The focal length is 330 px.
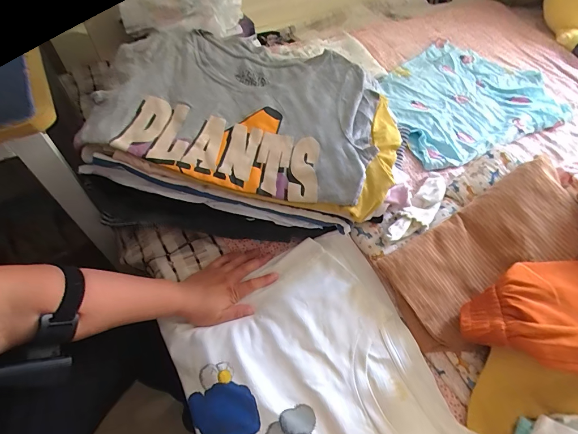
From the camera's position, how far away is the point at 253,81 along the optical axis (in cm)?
53.2

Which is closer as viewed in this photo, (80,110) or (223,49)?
(223,49)

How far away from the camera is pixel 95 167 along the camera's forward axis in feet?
1.523

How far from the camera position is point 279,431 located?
0.396m

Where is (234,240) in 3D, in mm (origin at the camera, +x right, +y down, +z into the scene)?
(-88, 38, 540)

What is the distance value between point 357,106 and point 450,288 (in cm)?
30.7

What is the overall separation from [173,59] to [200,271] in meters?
0.338

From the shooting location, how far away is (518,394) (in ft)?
1.287

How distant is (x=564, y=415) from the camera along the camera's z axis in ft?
1.226

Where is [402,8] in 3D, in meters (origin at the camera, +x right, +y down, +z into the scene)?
(0.343, -0.629, 1.005)

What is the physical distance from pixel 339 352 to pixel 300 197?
0.214 m

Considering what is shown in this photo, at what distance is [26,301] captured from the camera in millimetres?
307

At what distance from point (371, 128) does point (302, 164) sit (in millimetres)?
126

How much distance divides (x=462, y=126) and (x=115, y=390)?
2.687ft

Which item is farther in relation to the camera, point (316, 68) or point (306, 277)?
point (316, 68)

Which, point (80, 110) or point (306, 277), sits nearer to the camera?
point (306, 277)

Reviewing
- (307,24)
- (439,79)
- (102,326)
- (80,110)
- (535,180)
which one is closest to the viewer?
(102,326)

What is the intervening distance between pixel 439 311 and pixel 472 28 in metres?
0.890

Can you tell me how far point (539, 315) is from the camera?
381 mm

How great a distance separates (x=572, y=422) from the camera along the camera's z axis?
36.8 centimetres

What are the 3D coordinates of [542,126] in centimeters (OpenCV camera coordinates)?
(54.3, -19.5, 71.4)

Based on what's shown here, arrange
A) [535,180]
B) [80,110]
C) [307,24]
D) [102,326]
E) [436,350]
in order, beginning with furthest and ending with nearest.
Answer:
[307,24] → [80,110] → [535,180] → [436,350] → [102,326]

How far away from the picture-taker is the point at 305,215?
488 millimetres
